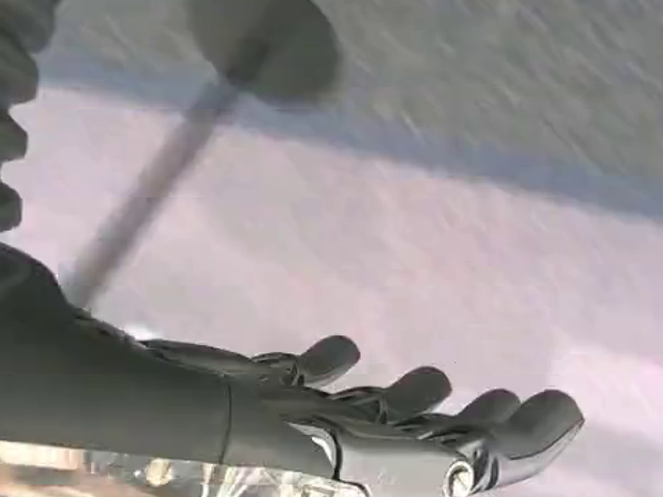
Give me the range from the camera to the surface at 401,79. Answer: Around 1058 mm.
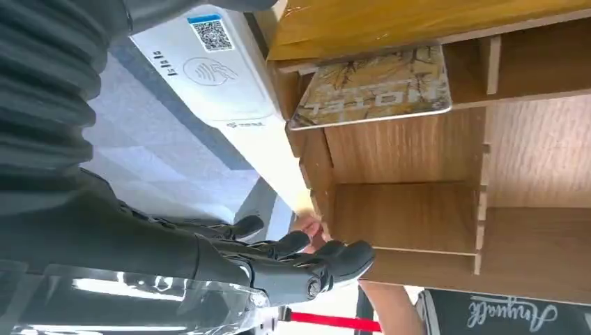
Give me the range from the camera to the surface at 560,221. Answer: Around 205 mm.
